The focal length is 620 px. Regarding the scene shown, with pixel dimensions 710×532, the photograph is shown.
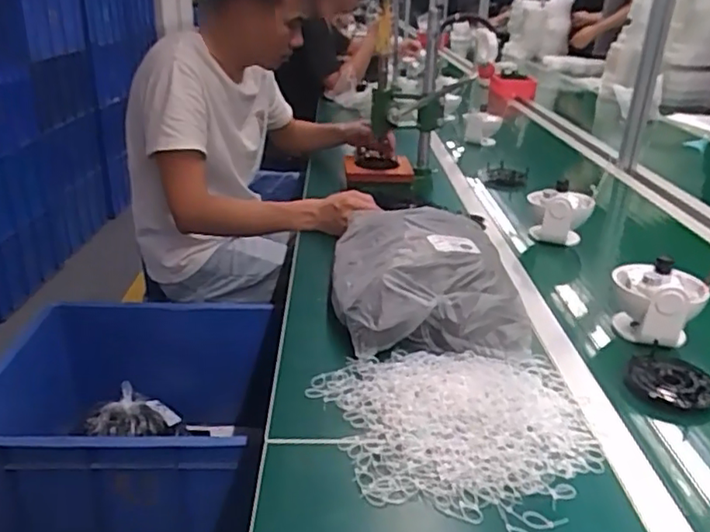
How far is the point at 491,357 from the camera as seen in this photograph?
2.542 ft

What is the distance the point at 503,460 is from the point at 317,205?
71.8 centimetres

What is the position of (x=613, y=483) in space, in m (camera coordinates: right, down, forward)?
(0.251, 0.211, 0.599)

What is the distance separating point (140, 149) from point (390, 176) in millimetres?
547

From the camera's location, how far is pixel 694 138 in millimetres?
2358

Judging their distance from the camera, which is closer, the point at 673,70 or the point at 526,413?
the point at 526,413

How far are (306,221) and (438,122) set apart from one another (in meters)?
0.428

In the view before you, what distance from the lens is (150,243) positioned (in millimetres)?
1422

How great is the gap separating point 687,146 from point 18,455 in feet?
8.137

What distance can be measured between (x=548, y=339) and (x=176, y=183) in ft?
2.718

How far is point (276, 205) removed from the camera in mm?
1191

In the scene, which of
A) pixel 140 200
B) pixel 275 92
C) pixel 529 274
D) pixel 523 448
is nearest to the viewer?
pixel 523 448

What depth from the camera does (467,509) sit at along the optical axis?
564 millimetres

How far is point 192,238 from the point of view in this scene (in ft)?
4.612

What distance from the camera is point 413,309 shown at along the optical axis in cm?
79.5

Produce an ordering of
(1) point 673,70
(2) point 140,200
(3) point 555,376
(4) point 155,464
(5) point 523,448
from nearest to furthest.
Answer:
(5) point 523,448, (3) point 555,376, (4) point 155,464, (2) point 140,200, (1) point 673,70

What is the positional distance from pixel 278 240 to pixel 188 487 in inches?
26.68

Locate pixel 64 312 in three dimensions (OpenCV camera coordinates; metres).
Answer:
(-0.602, 0.097, 1.277)

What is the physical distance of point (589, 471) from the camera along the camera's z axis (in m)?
0.613

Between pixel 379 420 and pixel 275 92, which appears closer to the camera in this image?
pixel 379 420

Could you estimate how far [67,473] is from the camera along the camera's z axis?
35.80 inches

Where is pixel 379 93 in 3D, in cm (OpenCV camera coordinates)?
(5.9, -41.4, 148.1)
